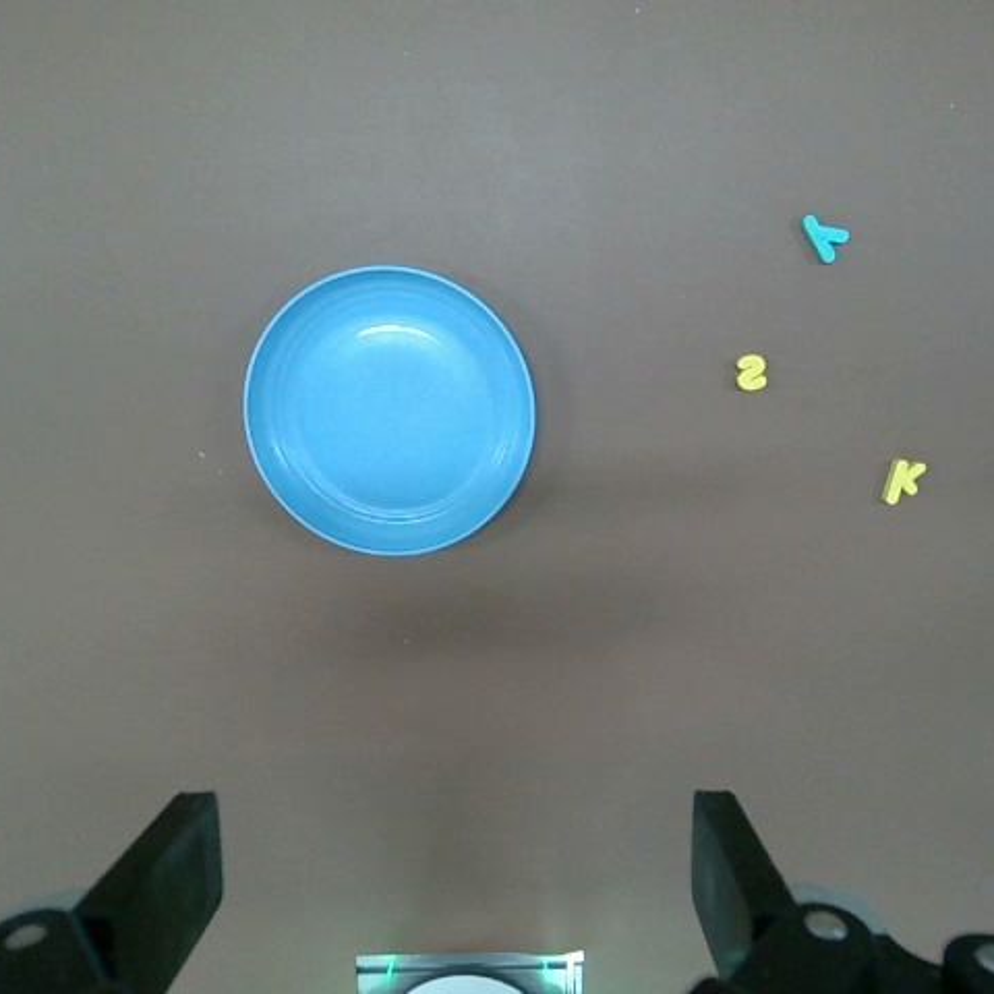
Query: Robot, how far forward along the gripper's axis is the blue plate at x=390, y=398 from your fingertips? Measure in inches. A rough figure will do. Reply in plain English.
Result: Along where the gripper points, the separation between its tips and the blue plate at x=390, y=398 is 16 inches.
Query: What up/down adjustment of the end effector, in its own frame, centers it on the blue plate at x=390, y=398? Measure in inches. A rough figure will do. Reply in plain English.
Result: The up/down offset of the blue plate at x=390, y=398 from the tool axis, in the gripper frame, is 4 inches up.
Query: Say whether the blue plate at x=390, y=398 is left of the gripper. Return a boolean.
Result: True
